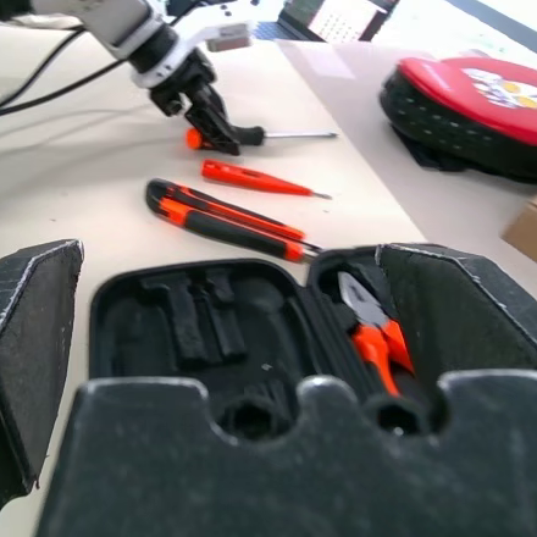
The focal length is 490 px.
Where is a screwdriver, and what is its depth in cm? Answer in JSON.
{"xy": [214, 170], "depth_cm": 43.7}
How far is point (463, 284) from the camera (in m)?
0.07
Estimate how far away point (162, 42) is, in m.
0.41
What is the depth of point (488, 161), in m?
0.50
